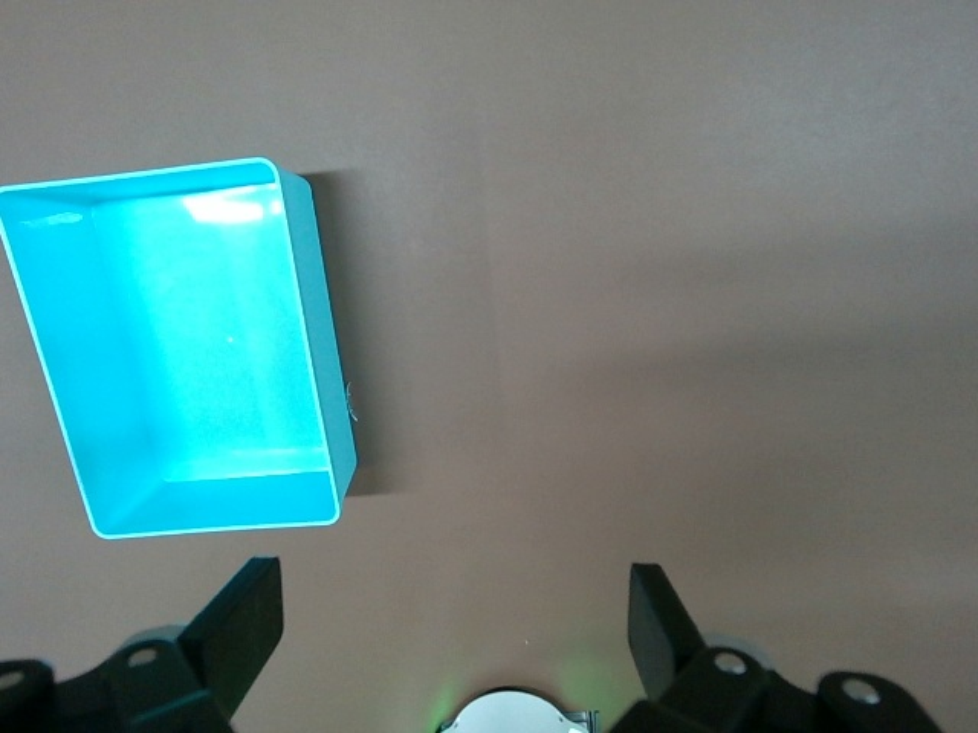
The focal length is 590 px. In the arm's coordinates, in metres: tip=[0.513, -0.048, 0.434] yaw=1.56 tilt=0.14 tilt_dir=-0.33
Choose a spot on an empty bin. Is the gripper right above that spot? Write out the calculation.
Empty bin: at (314, 350)
Going straight down, the gripper lands at: (502, 337)
Error right in the picture ≈ -0.165 m
Error up in the picture ≈ 0.004 m
Picture right, in the arm's axes = (cos(yaw), sin(yaw)) = (cos(1.56), sin(1.56)) = (0.011, 1.000)
Picture up, in the arm's axes = (-sin(yaw), cos(yaw)) = (-1.000, 0.011)
Move = error right × picture right + error up × picture up = -0.165 × (0.011, 1.000) + 0.004 × (-1.000, 0.011) = (-0.006, -0.165) m
Target = tip + move = (0.513, -0.048) + (-0.006, -0.165) = (0.507, -0.213) m
Length of the move = √((-0.006)² + (-0.165)²) = 0.165 m
Lined up (within 0.02 m)? 0.165 ≥ 0.02, so no
